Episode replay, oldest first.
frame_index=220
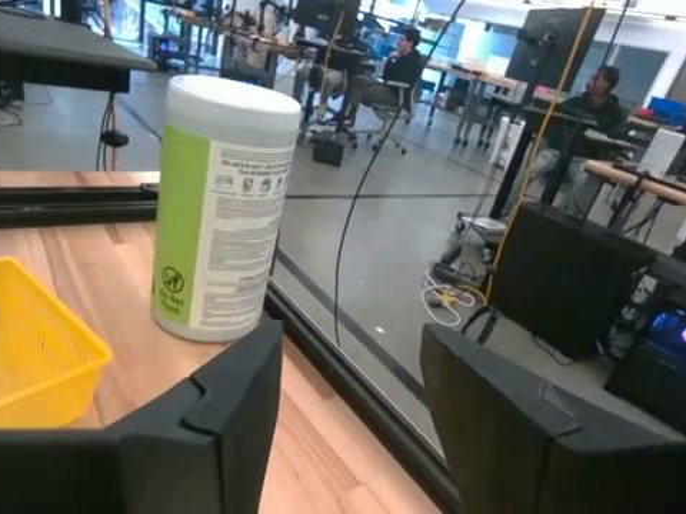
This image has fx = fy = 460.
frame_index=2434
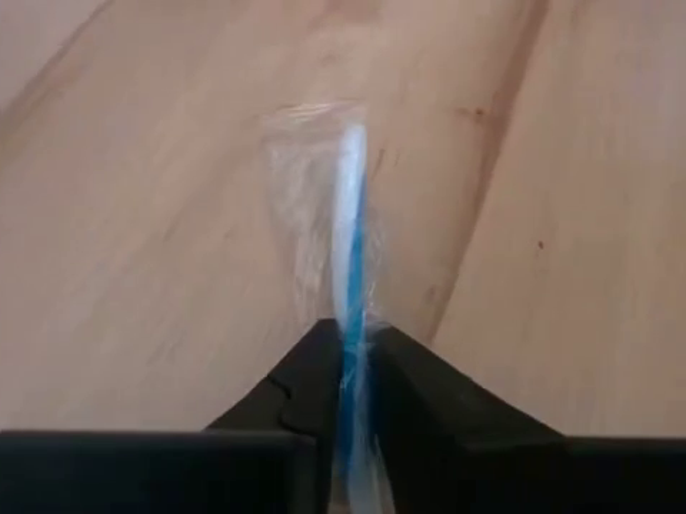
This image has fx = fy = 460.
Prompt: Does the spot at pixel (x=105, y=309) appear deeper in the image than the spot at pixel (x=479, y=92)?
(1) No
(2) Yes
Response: (1)

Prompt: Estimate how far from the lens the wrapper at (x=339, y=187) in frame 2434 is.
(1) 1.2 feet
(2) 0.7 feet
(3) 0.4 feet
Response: (3)

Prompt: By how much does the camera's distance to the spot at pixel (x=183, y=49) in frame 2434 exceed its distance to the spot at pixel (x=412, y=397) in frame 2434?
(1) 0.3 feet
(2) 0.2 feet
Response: (2)

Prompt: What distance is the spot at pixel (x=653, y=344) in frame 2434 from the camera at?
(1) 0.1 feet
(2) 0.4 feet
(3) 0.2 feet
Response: (2)

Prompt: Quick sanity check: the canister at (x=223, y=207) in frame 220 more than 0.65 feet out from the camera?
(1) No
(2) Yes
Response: (2)

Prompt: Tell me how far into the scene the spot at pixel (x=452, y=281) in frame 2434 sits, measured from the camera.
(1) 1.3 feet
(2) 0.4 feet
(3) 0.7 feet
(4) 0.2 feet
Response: (2)

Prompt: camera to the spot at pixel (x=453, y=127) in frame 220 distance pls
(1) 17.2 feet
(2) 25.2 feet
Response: (1)

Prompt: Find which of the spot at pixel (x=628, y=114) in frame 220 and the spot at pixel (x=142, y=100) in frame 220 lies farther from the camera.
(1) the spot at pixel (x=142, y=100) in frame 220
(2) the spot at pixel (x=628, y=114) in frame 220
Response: (1)

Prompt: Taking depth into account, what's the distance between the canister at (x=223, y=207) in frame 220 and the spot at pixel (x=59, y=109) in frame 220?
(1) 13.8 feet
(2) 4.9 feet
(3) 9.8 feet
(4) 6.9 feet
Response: (1)

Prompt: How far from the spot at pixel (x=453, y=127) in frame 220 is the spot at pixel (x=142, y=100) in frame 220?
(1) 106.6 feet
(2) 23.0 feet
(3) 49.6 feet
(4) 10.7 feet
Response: (4)

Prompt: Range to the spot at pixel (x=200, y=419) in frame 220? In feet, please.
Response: 0.2 feet

